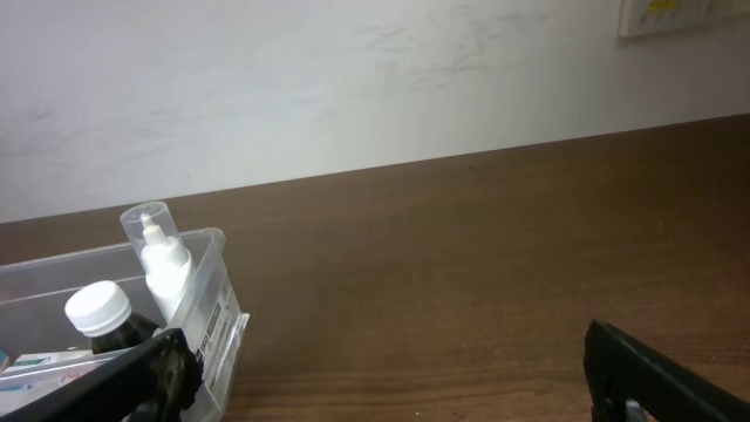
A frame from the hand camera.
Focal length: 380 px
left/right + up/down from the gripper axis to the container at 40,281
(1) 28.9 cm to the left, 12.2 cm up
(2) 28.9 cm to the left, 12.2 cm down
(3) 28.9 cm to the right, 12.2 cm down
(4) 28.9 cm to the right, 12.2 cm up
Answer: 2
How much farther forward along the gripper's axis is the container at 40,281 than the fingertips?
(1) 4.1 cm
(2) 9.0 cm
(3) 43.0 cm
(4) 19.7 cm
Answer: 4
